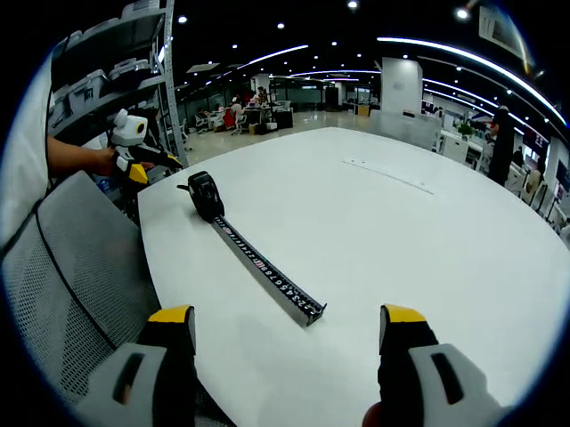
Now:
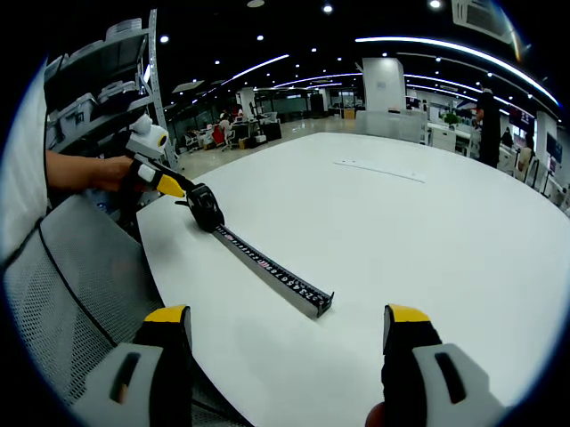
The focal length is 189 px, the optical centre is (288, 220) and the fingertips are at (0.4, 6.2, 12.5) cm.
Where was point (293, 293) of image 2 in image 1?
[286, 298]
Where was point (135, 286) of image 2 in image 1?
[129, 275]
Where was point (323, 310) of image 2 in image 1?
[314, 319]
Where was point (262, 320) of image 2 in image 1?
[252, 322]
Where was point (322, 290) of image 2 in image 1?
[314, 300]
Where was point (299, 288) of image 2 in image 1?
[292, 294]
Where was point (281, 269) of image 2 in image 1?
[276, 272]
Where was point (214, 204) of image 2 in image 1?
[215, 194]
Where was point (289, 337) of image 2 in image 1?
[280, 343]
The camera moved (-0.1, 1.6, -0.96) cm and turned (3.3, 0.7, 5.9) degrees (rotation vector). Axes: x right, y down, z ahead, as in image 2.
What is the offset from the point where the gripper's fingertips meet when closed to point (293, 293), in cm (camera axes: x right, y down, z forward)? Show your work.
Same point in image 1: (286, 298)
Lens distortion: too large to triangulate
Depth by eye: about 19.9 cm
Right of the camera: about 0.6 cm
Down from the camera: about 8.1 cm
Offset = (right, down, depth) - fingertips = (0.6, 8.1, 19.9) - (0.4, 6.2, 12.5) = (0.2, 1.9, 7.4) cm
Between the fingers? no
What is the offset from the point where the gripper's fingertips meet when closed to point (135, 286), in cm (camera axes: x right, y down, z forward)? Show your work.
Same point in image 1: (129, 275)
Lens distortion: too large to triangulate
Depth by eye: about 20.9 cm
Right of the camera: about -23.8 cm
Down from the camera: about 10.4 cm
Offset = (right, down, depth) - fingertips = (-23.8, 10.4, 20.9) - (0.4, 6.2, 12.5) = (-24.2, 4.2, 8.4) cm
Between the fingers? no
